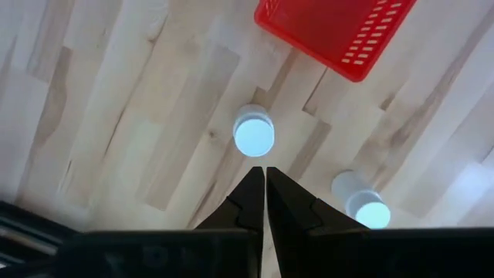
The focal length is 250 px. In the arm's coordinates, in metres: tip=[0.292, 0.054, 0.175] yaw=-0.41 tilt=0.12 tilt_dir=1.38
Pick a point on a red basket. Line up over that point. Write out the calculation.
Red basket: pixel (342, 30)
Where the gripper would land: (260, 126)
Offset right in the image ≈ 0.088 m
Offset up in the image ≈ 0.092 m
Image right, in the arm's axes = (cos(yaw), sin(yaw)) = (cos(-0.41), sin(-0.41)) = (0.917, -0.399)
Image up, in the arm's axes = (-sin(yaw), cos(yaw)) = (0.399, 0.917)
Move = offset right · image right + offset up · image up = 0.088 · (0.917, -0.399) + 0.092 · (0.399, 0.917) = (0.117, 0.049) m
Target = tip + move = (0.292, 0.054) + (0.117, 0.049) = (0.409, 0.103) m
Distance to move = √(0.117² + 0.049²) = 0.127 m
Lined up before the move (within 0.02 m)? 0.127 ≥ 0.02, so no
